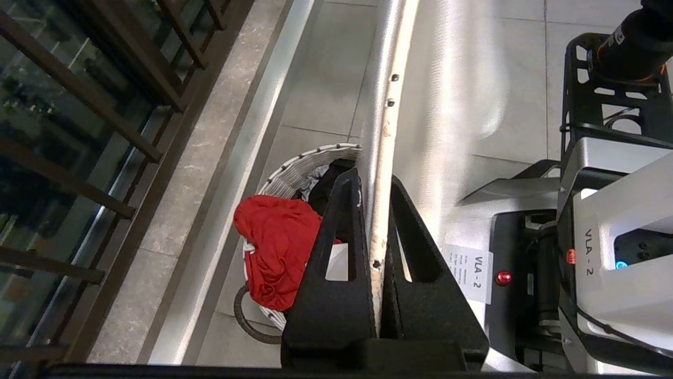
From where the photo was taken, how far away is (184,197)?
2.520 ft

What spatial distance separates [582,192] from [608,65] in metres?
0.236

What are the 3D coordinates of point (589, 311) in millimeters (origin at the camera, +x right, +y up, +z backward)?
(325, -150, -435)

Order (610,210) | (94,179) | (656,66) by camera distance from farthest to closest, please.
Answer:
(94,179)
(656,66)
(610,210)

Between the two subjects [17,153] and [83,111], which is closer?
[17,153]

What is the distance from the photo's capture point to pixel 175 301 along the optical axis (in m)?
0.763

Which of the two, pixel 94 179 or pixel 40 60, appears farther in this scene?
pixel 94 179

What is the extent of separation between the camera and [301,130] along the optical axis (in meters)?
1.165

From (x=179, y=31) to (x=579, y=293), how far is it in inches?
34.36

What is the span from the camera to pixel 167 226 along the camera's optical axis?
2.435 feet

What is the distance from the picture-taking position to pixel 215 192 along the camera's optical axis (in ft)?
2.713

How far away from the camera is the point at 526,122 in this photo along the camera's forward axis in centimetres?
112.0

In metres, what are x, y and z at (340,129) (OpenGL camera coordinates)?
(0.012, 0.221, -1.153)

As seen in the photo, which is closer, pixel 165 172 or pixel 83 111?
pixel 83 111

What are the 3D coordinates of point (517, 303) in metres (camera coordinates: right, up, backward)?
(0.351, -0.212, -0.659)

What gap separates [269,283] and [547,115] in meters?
1.054

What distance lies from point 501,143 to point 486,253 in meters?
0.541

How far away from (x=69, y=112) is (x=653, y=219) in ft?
2.858

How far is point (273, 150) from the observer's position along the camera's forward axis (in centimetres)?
113.9

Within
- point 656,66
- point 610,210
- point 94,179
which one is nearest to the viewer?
point 610,210

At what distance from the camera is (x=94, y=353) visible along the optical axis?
64.3 centimetres

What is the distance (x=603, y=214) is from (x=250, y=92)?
0.793 metres

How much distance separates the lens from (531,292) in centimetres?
66.5
